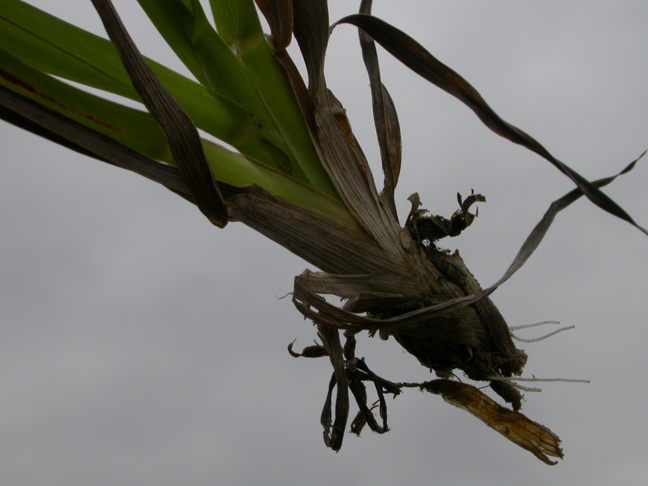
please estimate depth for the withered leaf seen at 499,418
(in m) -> 0.210
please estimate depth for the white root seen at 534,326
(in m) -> 0.230
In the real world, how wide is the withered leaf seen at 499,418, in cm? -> 0.8
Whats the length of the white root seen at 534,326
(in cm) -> 2.2
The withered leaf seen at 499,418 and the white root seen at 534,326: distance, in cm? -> 3.7
